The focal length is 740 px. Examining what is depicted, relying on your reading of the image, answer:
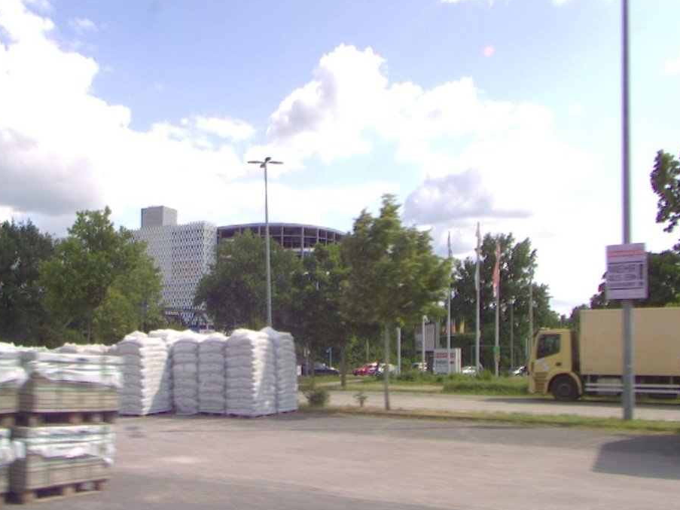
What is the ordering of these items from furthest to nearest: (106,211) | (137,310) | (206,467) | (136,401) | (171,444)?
(106,211) → (137,310) → (136,401) → (171,444) → (206,467)

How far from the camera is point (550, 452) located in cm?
1306

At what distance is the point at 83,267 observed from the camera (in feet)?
201

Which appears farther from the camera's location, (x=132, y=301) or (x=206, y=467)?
(x=132, y=301)

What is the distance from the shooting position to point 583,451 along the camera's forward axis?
523 inches

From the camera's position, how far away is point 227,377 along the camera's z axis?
61.0 feet

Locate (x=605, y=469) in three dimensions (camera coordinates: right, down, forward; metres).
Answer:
(3.79, 3.01, 11.17)

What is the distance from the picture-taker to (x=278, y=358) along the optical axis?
19.5 metres

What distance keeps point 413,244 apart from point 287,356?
4.36m

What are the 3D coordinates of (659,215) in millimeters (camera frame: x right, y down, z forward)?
(21878, -2364, 56707)

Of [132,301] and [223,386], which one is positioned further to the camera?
[132,301]

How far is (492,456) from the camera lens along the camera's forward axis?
12.4m

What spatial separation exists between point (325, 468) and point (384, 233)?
10600 millimetres

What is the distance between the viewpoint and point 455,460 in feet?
38.1

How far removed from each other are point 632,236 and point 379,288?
598cm

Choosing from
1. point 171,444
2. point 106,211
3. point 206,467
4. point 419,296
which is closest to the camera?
point 206,467

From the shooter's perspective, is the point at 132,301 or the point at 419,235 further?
the point at 132,301

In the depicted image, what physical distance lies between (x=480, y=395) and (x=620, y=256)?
18400mm

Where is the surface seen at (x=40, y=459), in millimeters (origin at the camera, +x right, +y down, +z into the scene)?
(-2836, 1857, 6538)

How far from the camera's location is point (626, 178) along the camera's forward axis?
18590 mm

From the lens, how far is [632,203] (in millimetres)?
18552

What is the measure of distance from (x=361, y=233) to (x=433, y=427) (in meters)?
5.56

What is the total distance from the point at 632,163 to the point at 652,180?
42.9 meters
